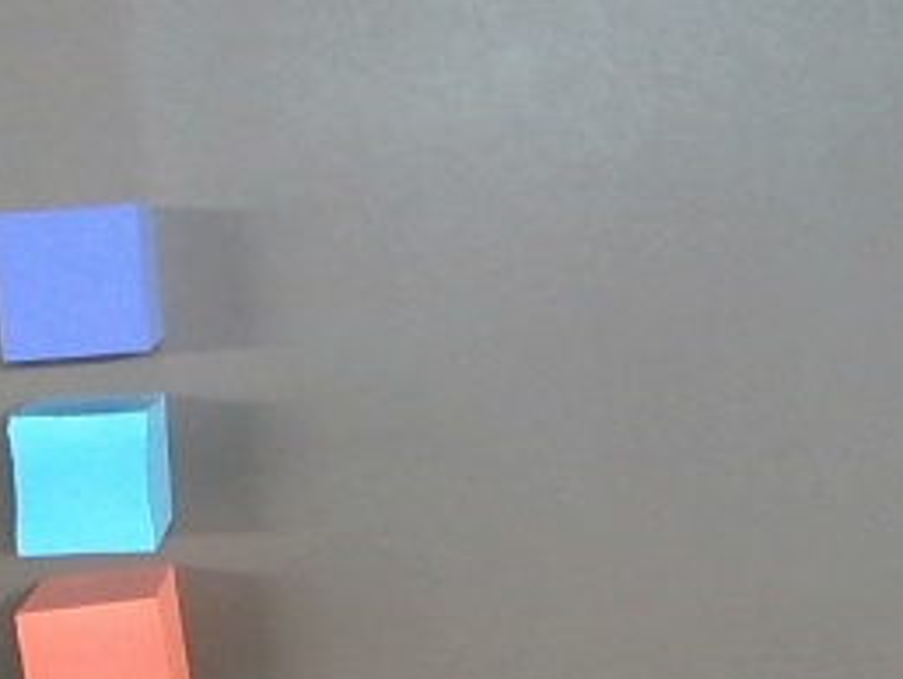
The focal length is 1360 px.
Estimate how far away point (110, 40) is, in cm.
59.2
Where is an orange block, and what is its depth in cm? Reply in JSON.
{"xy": [103, 631], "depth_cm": 57.9}
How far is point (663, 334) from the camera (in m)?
0.62
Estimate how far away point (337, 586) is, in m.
0.64
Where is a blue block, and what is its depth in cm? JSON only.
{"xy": [71, 271], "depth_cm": 54.9}
